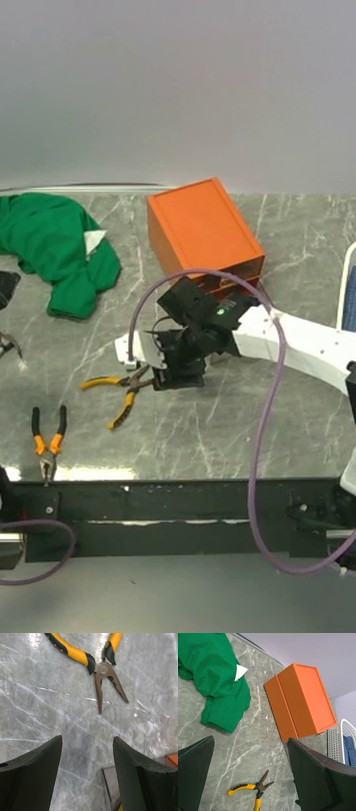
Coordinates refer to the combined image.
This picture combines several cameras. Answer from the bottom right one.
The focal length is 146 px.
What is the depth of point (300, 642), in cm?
59.4
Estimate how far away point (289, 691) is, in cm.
47.5
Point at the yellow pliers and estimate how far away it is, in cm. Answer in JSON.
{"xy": [252, 788], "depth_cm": 39.5}
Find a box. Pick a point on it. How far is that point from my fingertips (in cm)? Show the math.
Where the fingertips would meet: pixel (250, 740), depth ≈ 14.9 cm
Box: pixel (301, 699), depth ≈ 44.6 cm
Ahead = object depth - fingertip depth = 44.6 - 14.9 = 29.7 cm
Right of the fingertips ≈ 14.5 cm
Down from the fingertips ≈ -9.0 cm
Straight-line distance = √(ahead² + right² + down²) = √(29.7² + 14.5² + (-9.0)²) = 34.3 cm
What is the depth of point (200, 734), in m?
0.36
